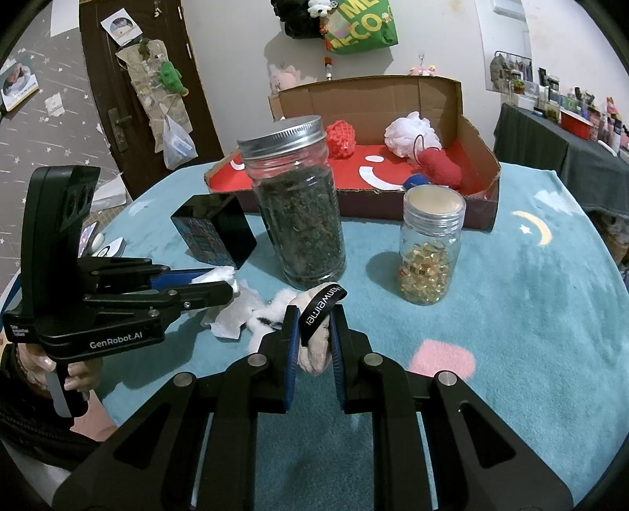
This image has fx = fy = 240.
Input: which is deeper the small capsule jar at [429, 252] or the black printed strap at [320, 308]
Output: The small capsule jar.
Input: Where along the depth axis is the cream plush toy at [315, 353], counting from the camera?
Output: 10.7 cm.
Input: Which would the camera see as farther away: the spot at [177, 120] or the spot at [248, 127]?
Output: The spot at [248, 127].
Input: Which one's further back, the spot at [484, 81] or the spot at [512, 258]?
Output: The spot at [484, 81].
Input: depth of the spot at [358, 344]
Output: 8.5 cm.
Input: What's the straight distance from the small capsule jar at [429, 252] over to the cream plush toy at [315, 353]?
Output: 9.0 cm.
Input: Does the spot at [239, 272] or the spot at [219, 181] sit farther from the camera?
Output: The spot at [219, 181].
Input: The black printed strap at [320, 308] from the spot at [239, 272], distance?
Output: 14.7 cm.
